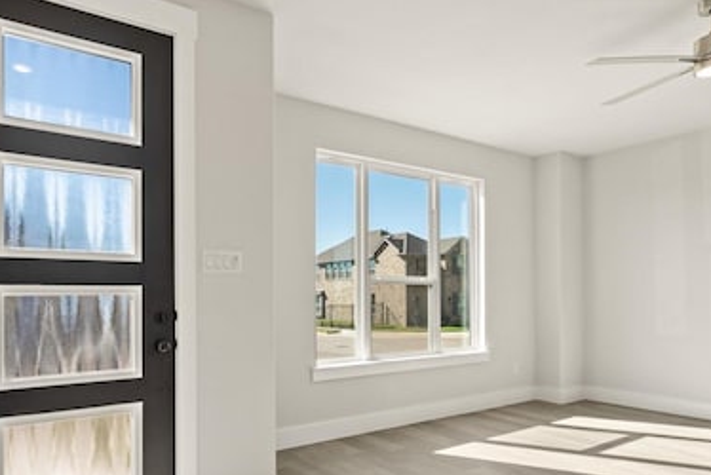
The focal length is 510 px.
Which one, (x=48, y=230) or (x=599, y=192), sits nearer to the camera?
(x=48, y=230)

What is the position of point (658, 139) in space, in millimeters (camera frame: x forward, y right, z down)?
(5576, 3018, -936)

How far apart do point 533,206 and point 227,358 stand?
4.55 m

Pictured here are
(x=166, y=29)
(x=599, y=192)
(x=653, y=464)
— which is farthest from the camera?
(x=599, y=192)

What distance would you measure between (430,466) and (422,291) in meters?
1.98

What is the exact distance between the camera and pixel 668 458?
3.73m

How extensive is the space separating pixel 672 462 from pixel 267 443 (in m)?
2.92

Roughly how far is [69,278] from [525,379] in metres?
5.04

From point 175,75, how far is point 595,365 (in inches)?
211

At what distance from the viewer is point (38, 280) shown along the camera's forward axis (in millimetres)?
2086

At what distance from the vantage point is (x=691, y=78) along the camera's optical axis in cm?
398

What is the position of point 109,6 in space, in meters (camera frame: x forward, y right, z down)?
(2.40, -1.14, -1.05)

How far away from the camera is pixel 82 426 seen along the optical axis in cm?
214

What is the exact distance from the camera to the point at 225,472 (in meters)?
2.48

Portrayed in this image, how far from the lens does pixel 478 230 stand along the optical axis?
18.4 feet

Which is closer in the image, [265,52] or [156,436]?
[156,436]

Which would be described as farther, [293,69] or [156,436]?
[293,69]

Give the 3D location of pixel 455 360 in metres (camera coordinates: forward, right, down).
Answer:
(5.08, 0.98, 1.25)

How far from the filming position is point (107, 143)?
7.70 ft

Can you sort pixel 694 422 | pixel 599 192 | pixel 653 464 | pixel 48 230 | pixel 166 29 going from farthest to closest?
1. pixel 599 192
2. pixel 694 422
3. pixel 653 464
4. pixel 166 29
5. pixel 48 230

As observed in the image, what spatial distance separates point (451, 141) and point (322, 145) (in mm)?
1614

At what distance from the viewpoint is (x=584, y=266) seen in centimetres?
611

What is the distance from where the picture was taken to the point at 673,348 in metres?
5.29
